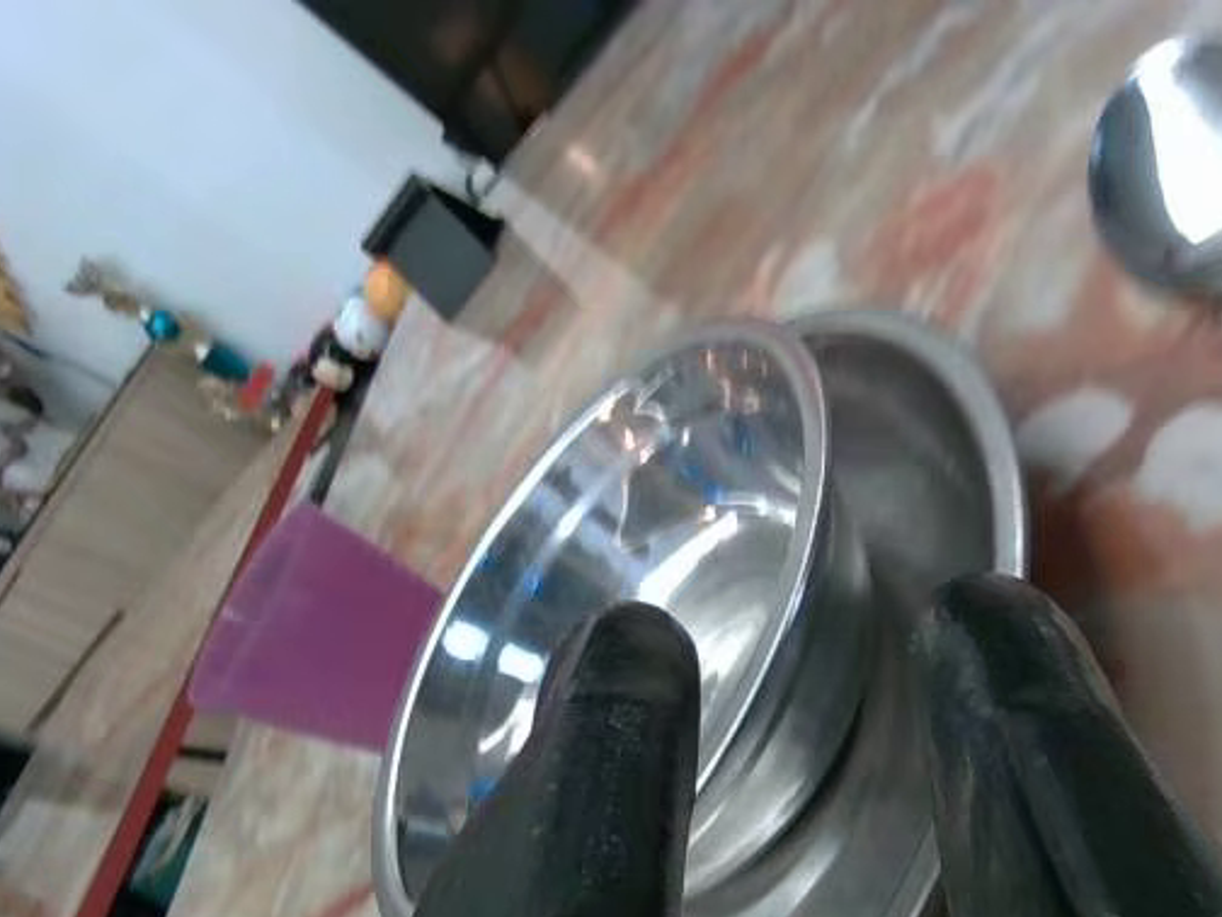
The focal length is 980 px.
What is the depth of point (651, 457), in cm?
24.0
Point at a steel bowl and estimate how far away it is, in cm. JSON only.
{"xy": [631, 583], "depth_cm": 24.9}
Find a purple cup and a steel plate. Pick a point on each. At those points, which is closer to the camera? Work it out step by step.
Purple cup: at (301, 636), depth ~ 28.7 cm
Steel plate: at (946, 483), depth ~ 19.6 cm
Depths: 19.6 < 28.7
Closer: steel plate
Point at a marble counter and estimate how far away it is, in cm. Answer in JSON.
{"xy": [980, 144], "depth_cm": 27.3}
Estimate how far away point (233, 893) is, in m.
0.440
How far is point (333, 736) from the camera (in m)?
0.313
